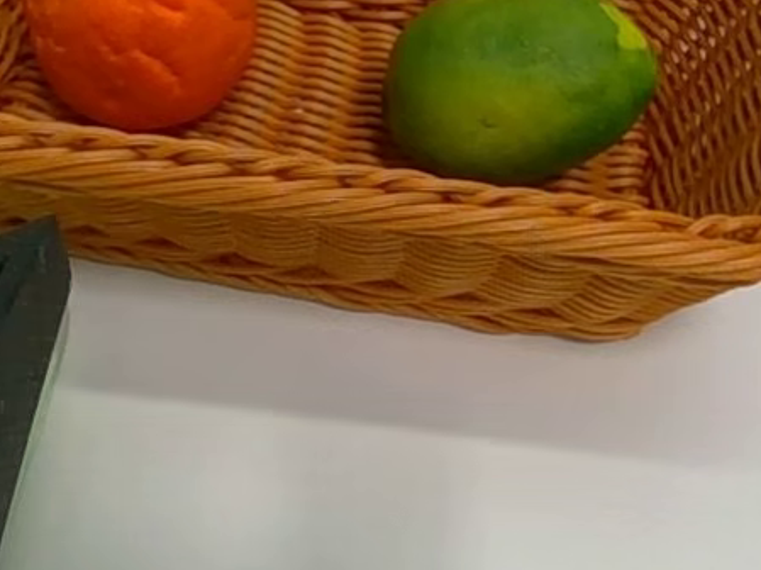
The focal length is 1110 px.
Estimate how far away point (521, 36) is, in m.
0.331
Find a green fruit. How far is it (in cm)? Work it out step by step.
Position in the image: (526, 65)
Endpoints: (390, 63), (649, 99)
Apparent size = √((649 - 390)² + (99 - 63)²) = 261 px
Physical size ≈ 8.1 cm
Depth = focal length × physical size / apparent size = 1110 × 8.1 / 261 = 34.4 cm
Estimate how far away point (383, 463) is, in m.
0.330
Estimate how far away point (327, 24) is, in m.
0.426
